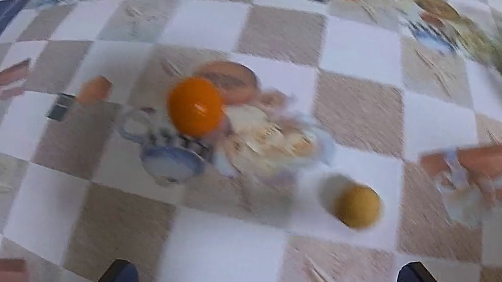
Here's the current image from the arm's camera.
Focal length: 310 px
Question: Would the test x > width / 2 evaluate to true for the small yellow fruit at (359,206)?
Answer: yes

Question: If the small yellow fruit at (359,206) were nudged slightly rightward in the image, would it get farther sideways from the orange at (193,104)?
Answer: yes

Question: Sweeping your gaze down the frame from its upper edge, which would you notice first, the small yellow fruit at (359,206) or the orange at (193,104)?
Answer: the orange

